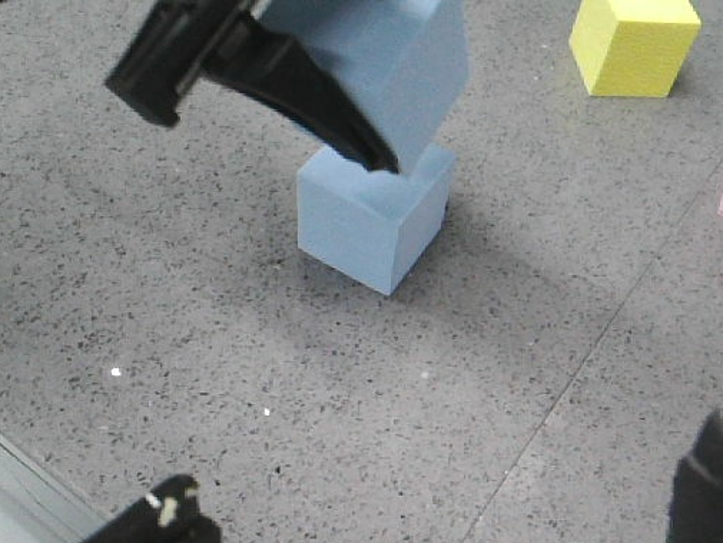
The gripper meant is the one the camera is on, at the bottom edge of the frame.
The arm brings its fingertips to the standing block at (372, 215) by translating the gripper 3 cm left, 0 cm up and 24 cm forward.
Looking down the gripper's axis, the fingertips are behind the held block at (387, 58) by 18 cm.
The up/down offset of the held block at (387, 58) from the tool axis, in the gripper frame, is 7 cm up.
To grasp the held block at (387, 58), the jaws have to slide left.
